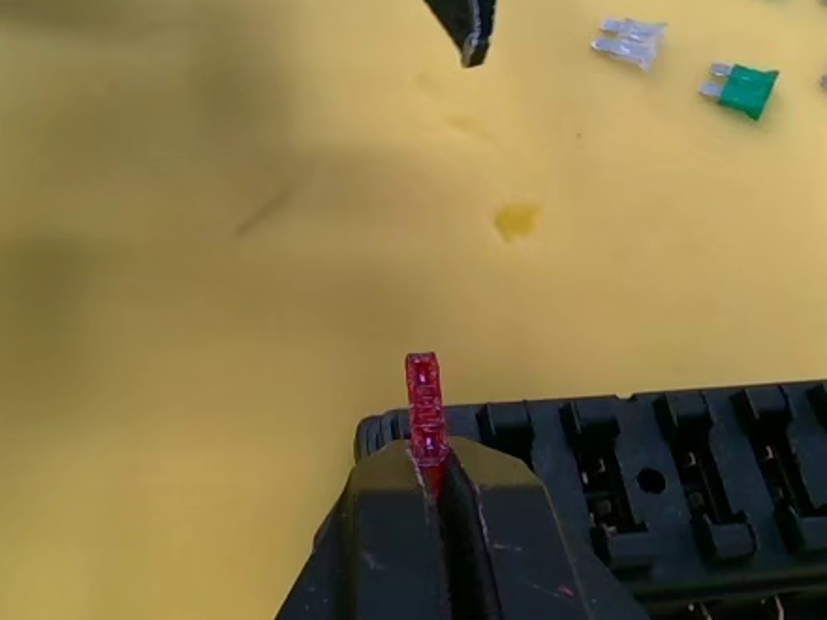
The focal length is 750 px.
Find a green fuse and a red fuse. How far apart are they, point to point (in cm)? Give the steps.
Green fuse: pixel (745, 89), depth ≈ 19.7 cm
Red fuse: pixel (427, 418), depth ≈ 10.3 cm
Difference in the image plane ≈ 12.8 cm
Depth difference = 19.7 − 10.3 = 9.4 cm
Total distance = √(difference in the image plane² + depth difference²) = √(12.8² + 9.4²) = 15.9 cm
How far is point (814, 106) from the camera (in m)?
0.20
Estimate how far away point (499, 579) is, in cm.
6.6
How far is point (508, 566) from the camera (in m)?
0.07
